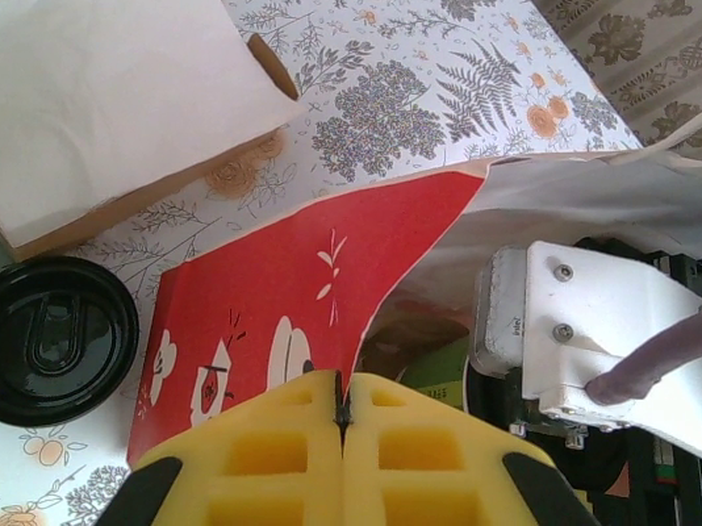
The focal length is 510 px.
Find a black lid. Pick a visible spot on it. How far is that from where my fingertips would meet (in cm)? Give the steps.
Where the fingertips would meet: pixel (341, 398), depth ≈ 9.4 cm
Black lid: pixel (45, 335), depth ≈ 28.8 cm
Ahead = object depth - fingertip depth = 28.8 - 9.4 = 19.4 cm
Right of the fingertips ≈ -16.4 cm
Down from the fingertips ≈ 3.6 cm
Straight-line distance = √(ahead² + right² + down²) = √(19.4² + (-16.4)² + 3.6²) = 25.7 cm
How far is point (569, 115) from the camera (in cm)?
59.7
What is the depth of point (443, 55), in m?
0.54
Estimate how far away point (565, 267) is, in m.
0.17
